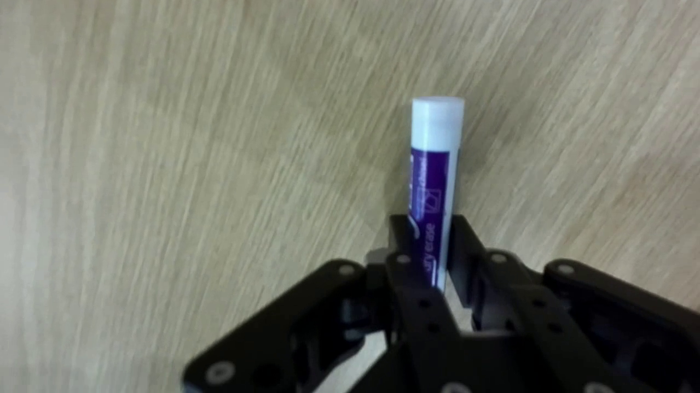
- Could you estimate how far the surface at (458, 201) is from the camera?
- 17.6 cm
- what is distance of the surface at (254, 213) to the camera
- 17.7 cm
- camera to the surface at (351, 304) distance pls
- 11.6 cm
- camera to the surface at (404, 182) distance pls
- 17.1 cm
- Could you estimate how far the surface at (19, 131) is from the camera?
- 16.5 cm
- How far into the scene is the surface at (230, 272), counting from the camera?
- 18.8 cm
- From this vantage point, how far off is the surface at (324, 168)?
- 17.0 cm
